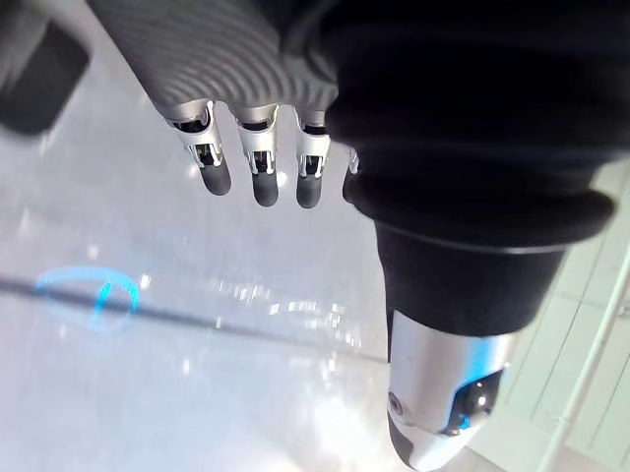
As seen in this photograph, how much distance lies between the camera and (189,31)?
0.215ft

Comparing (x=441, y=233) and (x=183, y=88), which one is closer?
(x=441, y=233)

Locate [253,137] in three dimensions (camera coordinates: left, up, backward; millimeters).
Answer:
(35, 54, -150)

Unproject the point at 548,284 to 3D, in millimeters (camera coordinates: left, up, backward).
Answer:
(-47, -9, -61)

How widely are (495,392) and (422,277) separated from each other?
0.170ft

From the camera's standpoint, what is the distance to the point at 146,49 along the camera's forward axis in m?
0.07

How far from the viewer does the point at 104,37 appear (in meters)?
0.16

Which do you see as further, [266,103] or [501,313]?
[266,103]

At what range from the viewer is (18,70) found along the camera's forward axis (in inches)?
5.34

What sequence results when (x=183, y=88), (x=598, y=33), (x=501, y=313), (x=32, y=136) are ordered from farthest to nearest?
(x=32, y=136) → (x=183, y=88) → (x=501, y=313) → (x=598, y=33)

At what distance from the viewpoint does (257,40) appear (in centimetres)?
6.3

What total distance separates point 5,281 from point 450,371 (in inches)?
8.49

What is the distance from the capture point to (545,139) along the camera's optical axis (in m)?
0.04

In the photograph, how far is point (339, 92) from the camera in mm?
61

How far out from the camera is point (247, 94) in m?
0.09

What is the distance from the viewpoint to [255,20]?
5.9cm

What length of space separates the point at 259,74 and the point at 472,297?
0.07m

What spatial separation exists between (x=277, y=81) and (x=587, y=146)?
0.219 feet

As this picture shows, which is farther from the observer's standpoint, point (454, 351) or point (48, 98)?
point (48, 98)

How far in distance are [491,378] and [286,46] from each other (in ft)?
0.30

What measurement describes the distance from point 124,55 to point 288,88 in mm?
45

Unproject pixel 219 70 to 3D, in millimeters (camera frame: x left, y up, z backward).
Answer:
(26, 44, -76)

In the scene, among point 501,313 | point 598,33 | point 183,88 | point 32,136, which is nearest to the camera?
point 598,33
